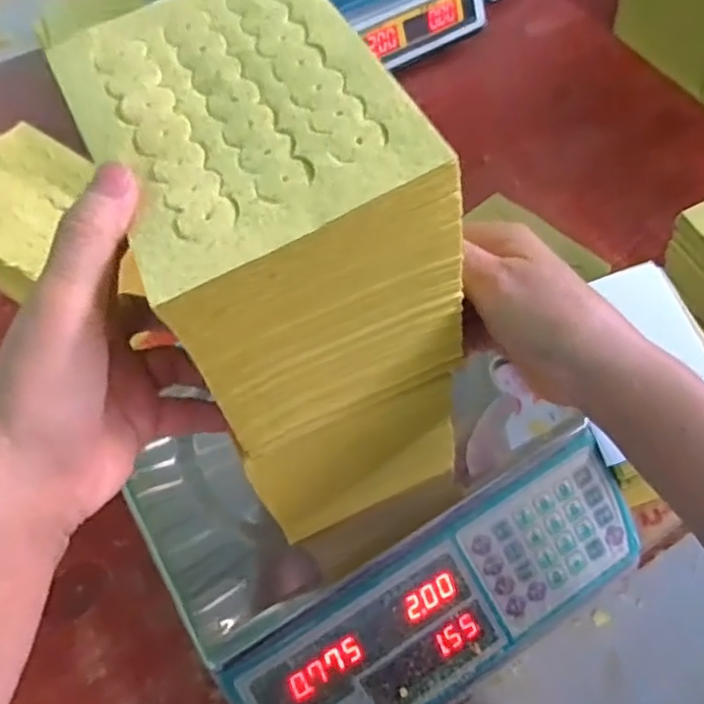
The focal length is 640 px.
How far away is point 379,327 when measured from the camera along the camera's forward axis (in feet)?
0.968

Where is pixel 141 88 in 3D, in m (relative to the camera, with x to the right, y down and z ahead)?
(-0.084, -0.108, 0.291)

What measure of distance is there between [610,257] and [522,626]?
0.380m

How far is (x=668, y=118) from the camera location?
69.4 cm

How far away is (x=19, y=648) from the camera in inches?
9.50

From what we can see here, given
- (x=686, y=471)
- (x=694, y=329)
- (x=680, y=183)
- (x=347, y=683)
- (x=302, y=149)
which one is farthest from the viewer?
(x=680, y=183)

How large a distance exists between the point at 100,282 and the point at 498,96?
637 mm

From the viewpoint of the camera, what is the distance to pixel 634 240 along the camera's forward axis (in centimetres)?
63.5

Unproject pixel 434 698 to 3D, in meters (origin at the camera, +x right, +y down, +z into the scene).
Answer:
(0.057, 0.235, 0.413)

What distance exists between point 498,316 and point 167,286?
0.475ft

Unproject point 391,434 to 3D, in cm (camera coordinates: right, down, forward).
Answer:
(2.6, 4.9, 37.2)

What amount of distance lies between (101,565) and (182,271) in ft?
1.293

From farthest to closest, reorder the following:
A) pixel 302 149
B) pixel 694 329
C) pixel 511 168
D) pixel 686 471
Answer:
pixel 511 168
pixel 694 329
pixel 686 471
pixel 302 149

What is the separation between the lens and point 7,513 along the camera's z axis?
23.5cm

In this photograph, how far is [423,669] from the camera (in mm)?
414

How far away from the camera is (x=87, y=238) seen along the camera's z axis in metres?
0.250

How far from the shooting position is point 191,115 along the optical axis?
28.1 cm

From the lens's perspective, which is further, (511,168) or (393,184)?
(511,168)

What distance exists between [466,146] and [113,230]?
0.582 m

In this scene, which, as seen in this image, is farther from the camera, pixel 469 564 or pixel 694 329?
pixel 694 329

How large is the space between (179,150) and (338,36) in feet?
0.267

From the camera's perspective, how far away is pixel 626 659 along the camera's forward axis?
118.9 centimetres

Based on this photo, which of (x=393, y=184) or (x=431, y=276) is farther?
(x=431, y=276)
